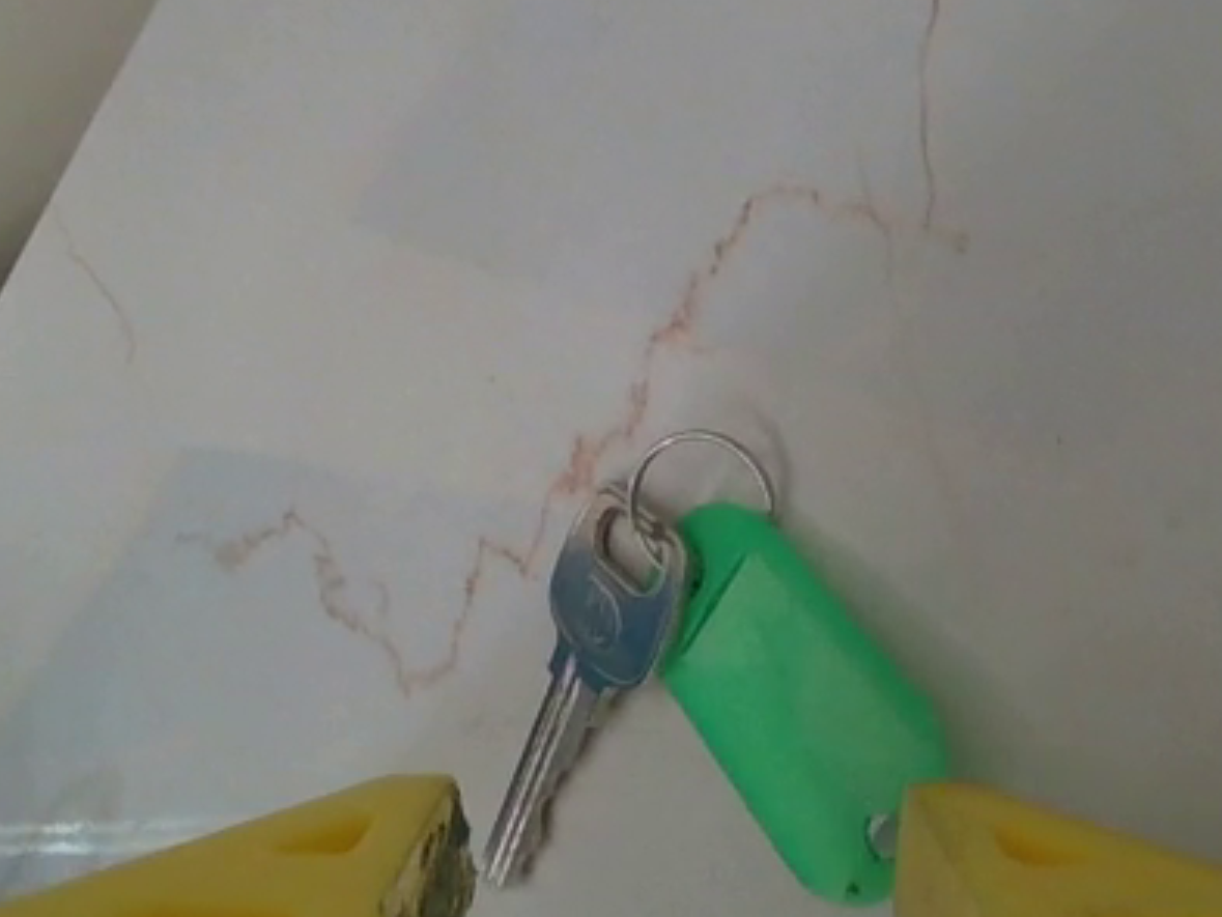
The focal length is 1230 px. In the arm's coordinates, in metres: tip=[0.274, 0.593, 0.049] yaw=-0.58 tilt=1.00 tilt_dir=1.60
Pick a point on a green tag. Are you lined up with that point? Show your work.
Green tag: at (803, 707)
Spot straight below the gripper: (886, 823)
Gap right in the picture ~ -0.009 m
Gap up in the picture ~ 0.011 m
Picture right, in the arm's axes = (cos(yaw), sin(yaw)) = (cos(-0.58), sin(-0.58)) = (0.836, -0.548)
Picture up, in the arm's axes = (-sin(yaw), cos(yaw)) = (0.548, 0.836)
Move = gap right * picture right + gap up * picture up = -0.009 * (0.836, -0.548) + 0.011 * (0.548, 0.836) = (-0.001, 0.014) m
Target = tip + move = (0.274, 0.593) + (-0.001, 0.014) = (0.273, 0.607) m
Distance to move = sqrt((-0.001)**2 + 0.014**2) = 0.014 m
Lined up (within 0.02 m)? 0.014 < 0.02, so yes
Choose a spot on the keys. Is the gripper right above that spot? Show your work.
Keys: at (704, 648)
Spot straight below the gripper: (886, 823)
Gap right in the picture ~ -0.021 m
Gap up in the picture ~ 0.017 m
Picture right, in the arm's axes = (cos(yaw), sin(yaw)) = (cos(-0.58), sin(-0.58)) = (0.836, -0.548)
Picture up, in the arm's axes = (-sin(yaw), cos(yaw)) = (0.548, 0.836)
Move = gap right * picture right + gap up * picture up = -0.021 * (0.836, -0.548) + 0.017 * (0.548, 0.836) = (-0.008, 0.026) m
Target = tip + move = (0.274, 0.593) + (-0.008, 0.026) = (0.266, 0.619) m
Distance to move = sqrt((-0.008)**2 + 0.026**2) = 0.027 m
Lined up (within 0.02 m)? 0.027 >= 0.02, so no
